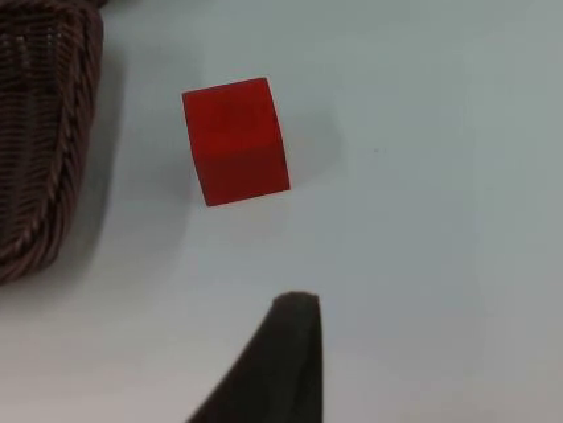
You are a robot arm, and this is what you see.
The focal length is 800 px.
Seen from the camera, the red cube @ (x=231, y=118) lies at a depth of 442 millimeters.
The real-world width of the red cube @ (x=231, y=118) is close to 47 millimeters.
